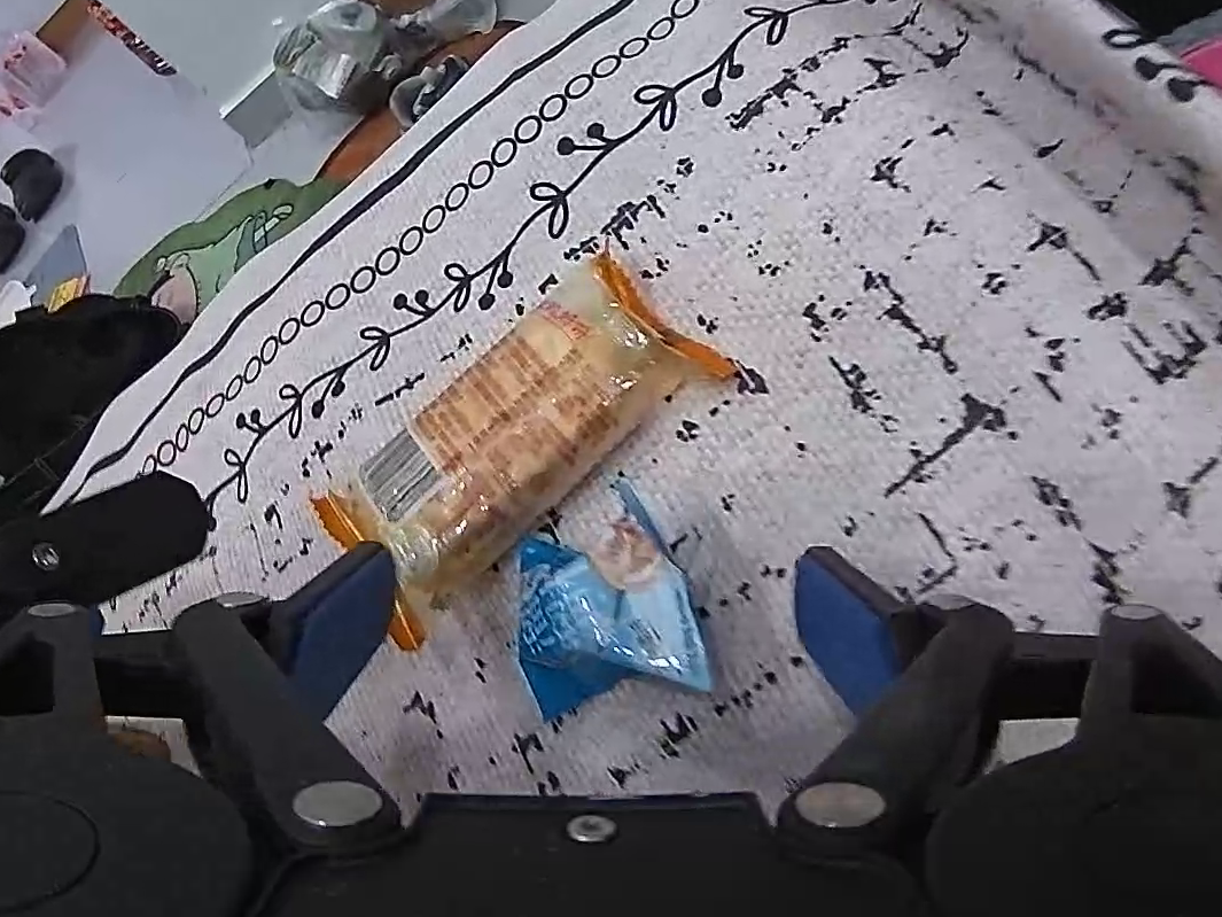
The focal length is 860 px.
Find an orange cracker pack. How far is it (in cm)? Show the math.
Pixel: (522, 422)
Endpoints: (473, 363), (575, 489)
Span in pixels = √((575 - 473)² + (489 - 363)²) = 162 px
True span ≈ 4.0 cm
Distance = focal length · true span / span in pixels = 860 · 4.0 / 162 = 21.2 cm
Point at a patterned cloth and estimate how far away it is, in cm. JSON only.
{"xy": [1027, 308], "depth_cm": 17.6}
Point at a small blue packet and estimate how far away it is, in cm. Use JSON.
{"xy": [602, 618], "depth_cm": 16.6}
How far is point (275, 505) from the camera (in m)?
0.264
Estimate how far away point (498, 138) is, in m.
0.275
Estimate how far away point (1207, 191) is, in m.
0.141
